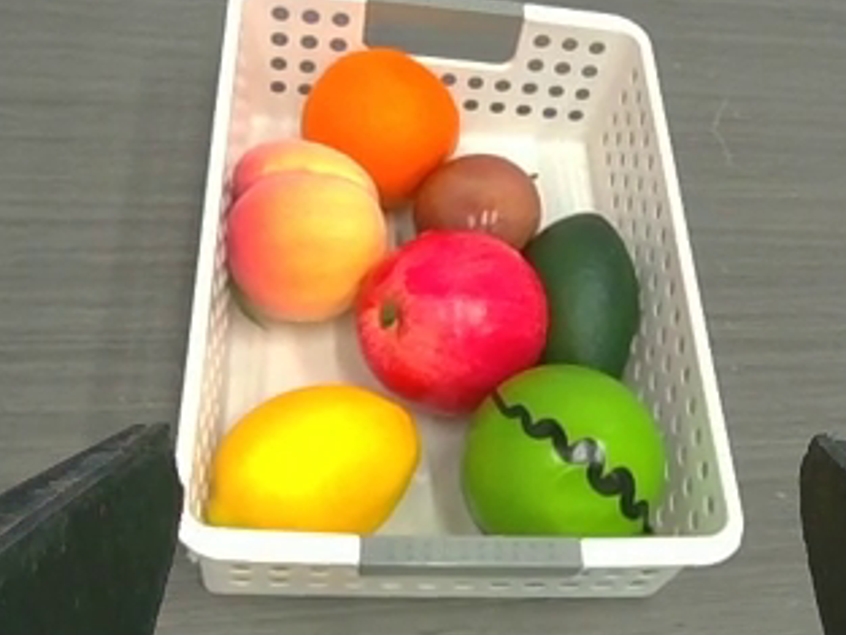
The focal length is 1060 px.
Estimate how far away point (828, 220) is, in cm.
61.1
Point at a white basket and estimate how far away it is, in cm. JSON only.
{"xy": [552, 85], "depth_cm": 56.4}
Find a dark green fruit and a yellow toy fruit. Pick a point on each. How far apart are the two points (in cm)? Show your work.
Dark green fruit: pixel (585, 266), depth ≈ 48.0 cm
Yellow toy fruit: pixel (325, 455), depth ≈ 39.6 cm
Difference across the image ≈ 12.8 cm
Depth difference = 48.0 − 39.6 = 8.4 cm
Total distance = √(difference across the image² + depth difference²) = √(12.8² + 8.4²) = 15.3 cm
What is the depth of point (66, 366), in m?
0.470
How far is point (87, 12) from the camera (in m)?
0.587
